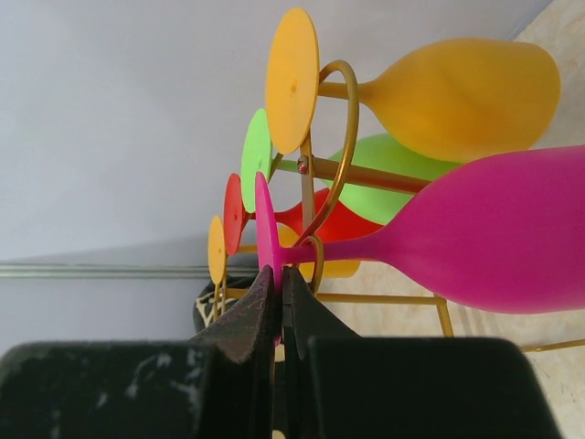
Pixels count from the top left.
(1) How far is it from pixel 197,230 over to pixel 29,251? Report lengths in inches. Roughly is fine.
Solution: About 17 in.
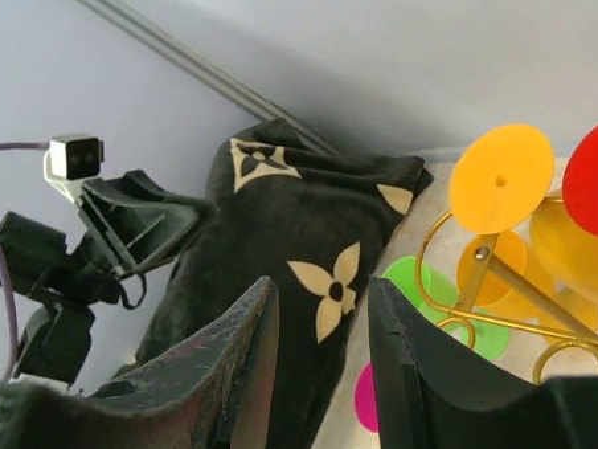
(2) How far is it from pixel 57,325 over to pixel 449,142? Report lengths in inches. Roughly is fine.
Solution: About 25 in.
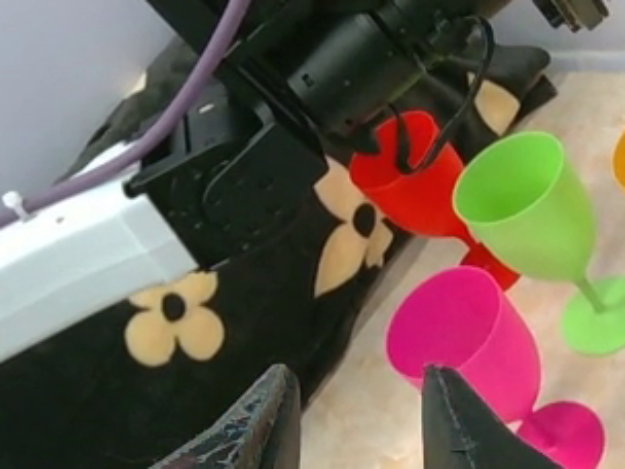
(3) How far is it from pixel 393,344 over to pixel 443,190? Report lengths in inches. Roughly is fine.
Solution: About 7 in.
